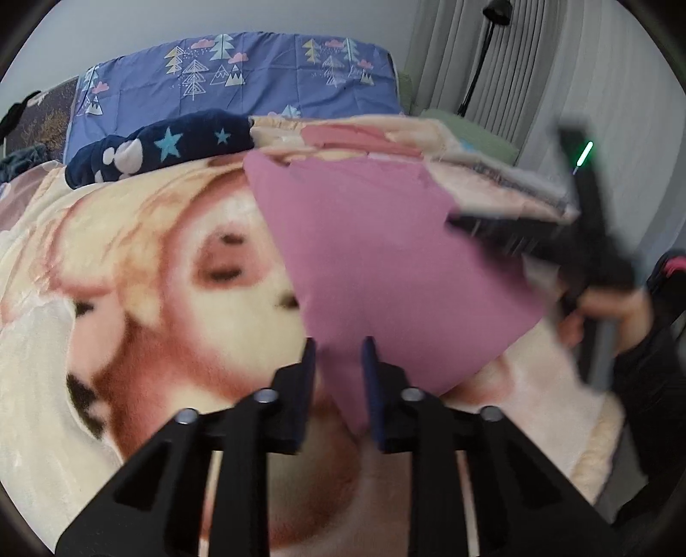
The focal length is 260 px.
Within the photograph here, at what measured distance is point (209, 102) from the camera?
0.74 metres

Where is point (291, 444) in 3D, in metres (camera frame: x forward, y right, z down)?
(0.063, -0.014, 0.047)

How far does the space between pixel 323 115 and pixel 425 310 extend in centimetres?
105.0

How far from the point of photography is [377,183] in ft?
0.88

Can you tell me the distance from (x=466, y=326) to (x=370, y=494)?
0.12 m

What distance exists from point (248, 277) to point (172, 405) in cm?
9.9

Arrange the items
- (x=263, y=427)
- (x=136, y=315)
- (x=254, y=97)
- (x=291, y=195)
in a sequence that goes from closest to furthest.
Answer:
(x=263, y=427), (x=136, y=315), (x=291, y=195), (x=254, y=97)

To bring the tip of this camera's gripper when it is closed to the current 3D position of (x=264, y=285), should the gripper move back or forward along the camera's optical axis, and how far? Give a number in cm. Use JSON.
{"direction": "forward", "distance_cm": 4.1}

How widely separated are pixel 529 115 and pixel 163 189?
1330 mm

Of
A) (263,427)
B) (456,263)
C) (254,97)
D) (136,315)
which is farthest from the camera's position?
(254,97)

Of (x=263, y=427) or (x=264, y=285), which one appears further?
(x=264, y=285)

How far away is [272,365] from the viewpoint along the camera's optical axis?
0.13 meters

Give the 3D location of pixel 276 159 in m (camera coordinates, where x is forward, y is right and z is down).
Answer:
(0.325, -0.085, -0.163)

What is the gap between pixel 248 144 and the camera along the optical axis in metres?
0.39

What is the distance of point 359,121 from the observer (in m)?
0.63

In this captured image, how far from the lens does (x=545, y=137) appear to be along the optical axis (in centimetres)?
75.4

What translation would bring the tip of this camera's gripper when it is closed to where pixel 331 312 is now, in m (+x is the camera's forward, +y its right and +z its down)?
(0.015, -0.004, -0.017)

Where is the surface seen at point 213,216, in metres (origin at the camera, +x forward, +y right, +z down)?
(0.221, -0.116, -0.058)

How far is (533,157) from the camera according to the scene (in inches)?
33.19

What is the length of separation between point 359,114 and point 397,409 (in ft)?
3.91

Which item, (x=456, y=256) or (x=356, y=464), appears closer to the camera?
(x=356, y=464)

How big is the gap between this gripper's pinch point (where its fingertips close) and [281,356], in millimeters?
33

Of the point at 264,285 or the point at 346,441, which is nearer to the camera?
the point at 346,441

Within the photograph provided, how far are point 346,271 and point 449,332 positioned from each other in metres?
0.07

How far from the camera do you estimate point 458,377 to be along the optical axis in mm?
138

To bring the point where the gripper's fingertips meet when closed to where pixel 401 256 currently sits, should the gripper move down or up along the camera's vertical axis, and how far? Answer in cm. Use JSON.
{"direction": "up", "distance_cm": 5.1}

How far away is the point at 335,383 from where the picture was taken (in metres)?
0.13
